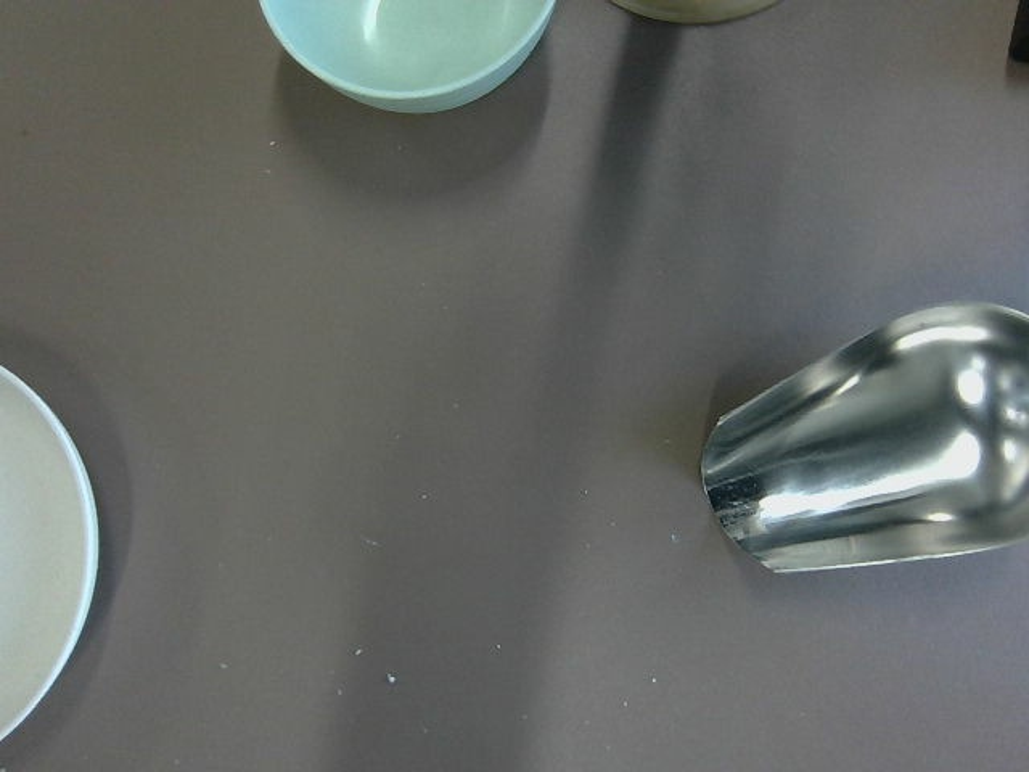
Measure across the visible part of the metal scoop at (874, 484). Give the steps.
Physical span ≈ 9.9 cm
Endpoints: (858, 339), (884, 563)
Span in pixels = √((884 - 858)² + (563 - 339)²) = 226 px
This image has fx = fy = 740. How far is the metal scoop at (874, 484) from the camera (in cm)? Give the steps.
Depth = focal length · physical span / span in pixels = 740 · 9.9 / 226 = 32.4 cm
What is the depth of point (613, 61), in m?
0.363
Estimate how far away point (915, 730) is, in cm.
32.3
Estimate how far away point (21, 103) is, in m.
0.383
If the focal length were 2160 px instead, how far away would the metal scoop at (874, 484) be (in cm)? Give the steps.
Depth = focal length · physical span / span in pixels = 2160 · 9.9 / 226 = 94.6 cm
